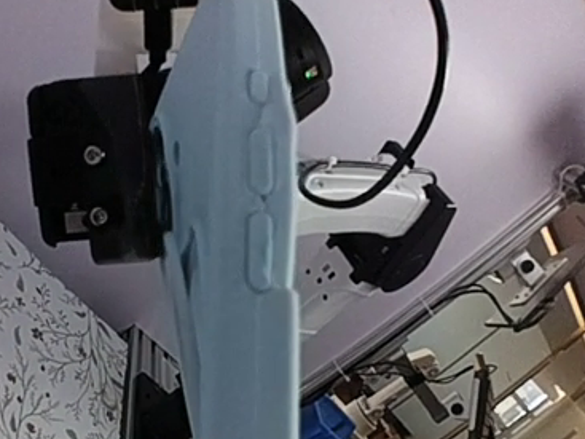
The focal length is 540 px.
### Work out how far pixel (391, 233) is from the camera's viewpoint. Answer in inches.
19.3 in

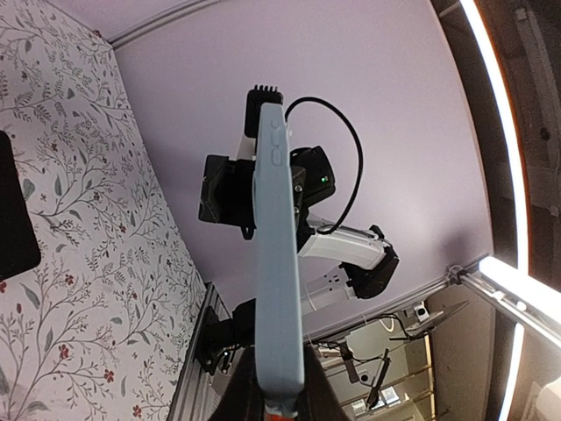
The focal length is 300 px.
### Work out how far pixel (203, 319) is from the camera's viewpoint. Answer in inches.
25.4 in

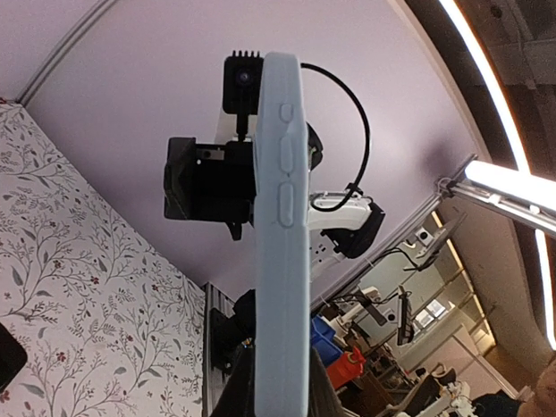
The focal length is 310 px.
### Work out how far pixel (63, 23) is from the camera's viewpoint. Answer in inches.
19.6 in

